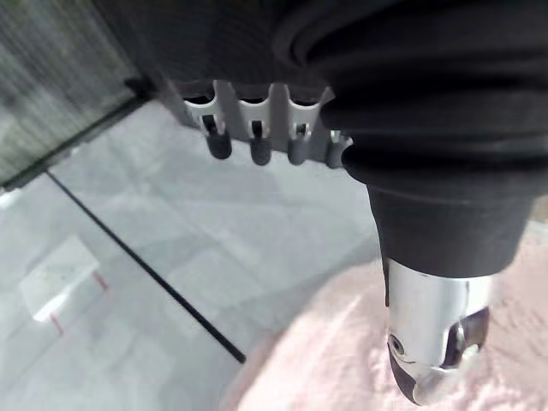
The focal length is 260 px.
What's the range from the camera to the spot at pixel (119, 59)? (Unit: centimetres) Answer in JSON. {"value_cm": 58.3}
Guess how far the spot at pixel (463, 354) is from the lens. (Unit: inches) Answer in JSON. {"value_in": 3.1}
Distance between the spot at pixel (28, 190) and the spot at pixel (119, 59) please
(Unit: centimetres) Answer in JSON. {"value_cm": 34.1}
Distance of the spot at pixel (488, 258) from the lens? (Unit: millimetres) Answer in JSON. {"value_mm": 59}
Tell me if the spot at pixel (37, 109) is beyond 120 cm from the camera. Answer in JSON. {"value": false}
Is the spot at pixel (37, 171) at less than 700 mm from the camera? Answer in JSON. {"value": true}
